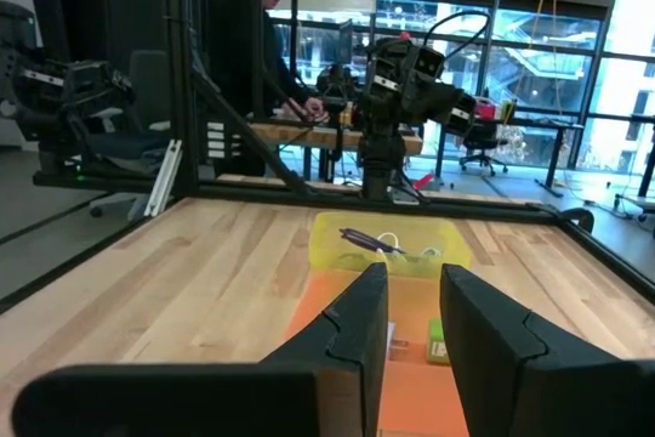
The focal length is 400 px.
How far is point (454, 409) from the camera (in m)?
0.317
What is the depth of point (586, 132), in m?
4.579
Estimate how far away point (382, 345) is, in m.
0.080
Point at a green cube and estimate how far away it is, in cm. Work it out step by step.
Pixel: (432, 353)
Endpoints: (437, 319), (437, 363)
Apparent size = 363 − 319 = 44 px
Actual size ≈ 4.0 cm
Distance = focal length × actual size / apparent size = 400 × 4.0 / 44 = 36.4 cm
